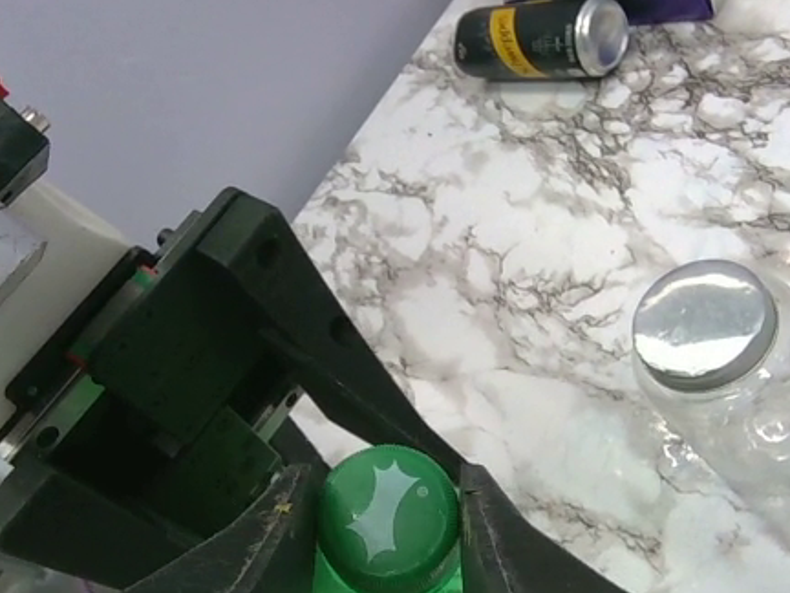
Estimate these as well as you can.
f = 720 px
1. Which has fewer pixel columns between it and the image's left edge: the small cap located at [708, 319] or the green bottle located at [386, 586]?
the green bottle
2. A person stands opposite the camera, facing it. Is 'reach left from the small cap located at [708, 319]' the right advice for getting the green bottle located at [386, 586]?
no
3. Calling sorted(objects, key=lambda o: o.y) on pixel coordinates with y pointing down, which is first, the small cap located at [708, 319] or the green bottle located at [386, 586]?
the small cap
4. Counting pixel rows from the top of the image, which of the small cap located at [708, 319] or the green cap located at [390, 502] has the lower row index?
the small cap
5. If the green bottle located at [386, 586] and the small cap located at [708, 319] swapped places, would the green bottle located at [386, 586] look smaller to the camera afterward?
yes
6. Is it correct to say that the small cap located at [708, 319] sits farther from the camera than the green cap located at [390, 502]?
yes
